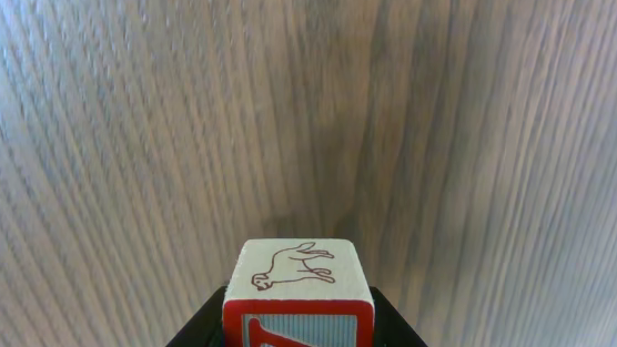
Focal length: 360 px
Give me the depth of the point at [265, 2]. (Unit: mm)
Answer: 95 mm
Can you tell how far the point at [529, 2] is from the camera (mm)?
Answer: 123 mm
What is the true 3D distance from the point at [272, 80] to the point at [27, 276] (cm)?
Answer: 9.1 cm
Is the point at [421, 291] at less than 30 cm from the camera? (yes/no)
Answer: yes
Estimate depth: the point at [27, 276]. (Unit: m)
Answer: 0.100 m
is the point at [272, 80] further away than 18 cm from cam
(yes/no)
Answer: no
